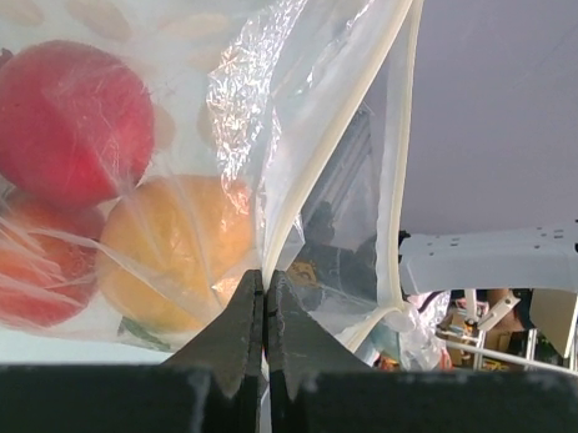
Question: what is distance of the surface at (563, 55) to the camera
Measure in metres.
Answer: 0.675 m

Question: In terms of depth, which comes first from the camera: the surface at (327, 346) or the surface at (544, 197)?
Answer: the surface at (327, 346)

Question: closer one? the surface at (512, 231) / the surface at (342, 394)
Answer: the surface at (342, 394)

